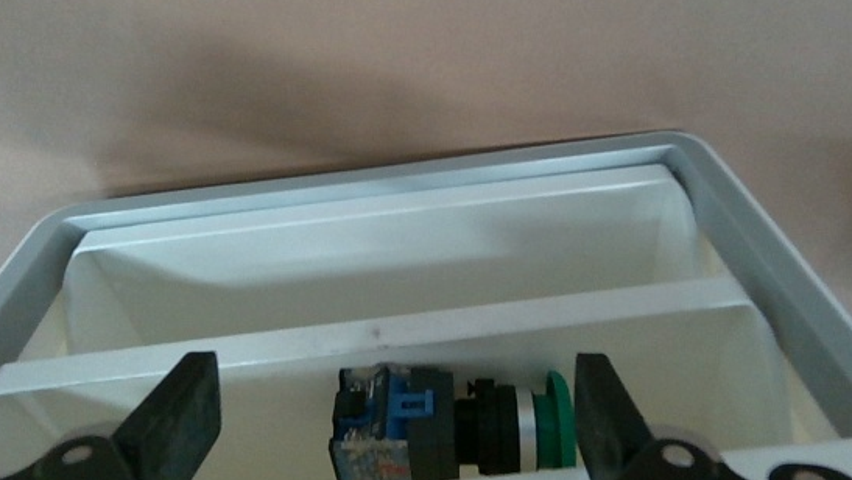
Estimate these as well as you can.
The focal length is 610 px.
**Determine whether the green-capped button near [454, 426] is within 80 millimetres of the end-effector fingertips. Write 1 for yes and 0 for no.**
1

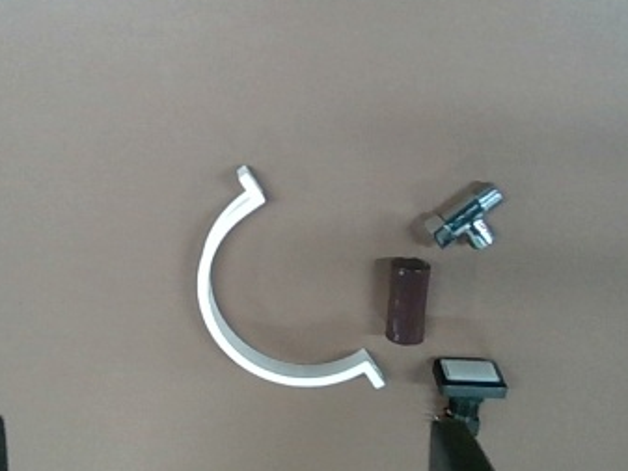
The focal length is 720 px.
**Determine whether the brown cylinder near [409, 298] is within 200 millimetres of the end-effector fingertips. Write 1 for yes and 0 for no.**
0

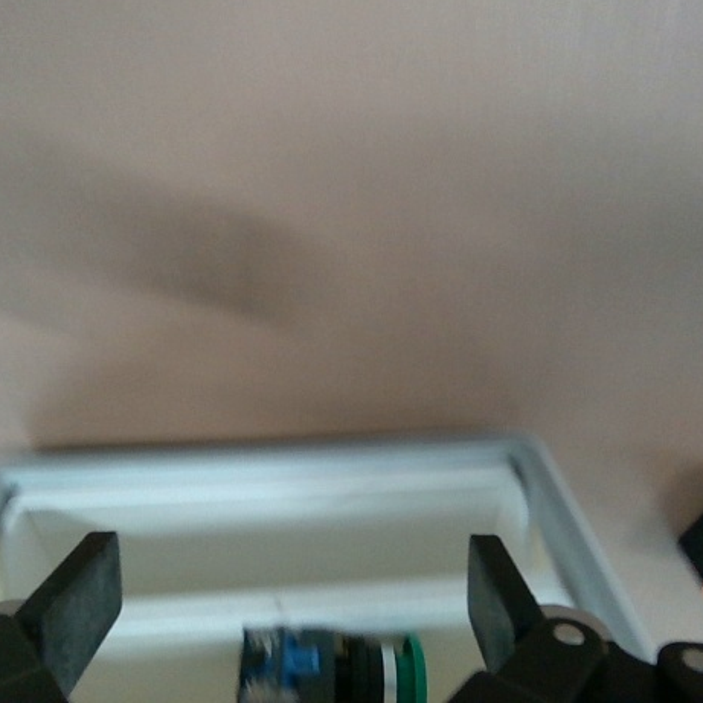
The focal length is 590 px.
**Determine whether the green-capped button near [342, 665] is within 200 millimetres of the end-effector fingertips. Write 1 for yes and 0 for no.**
1

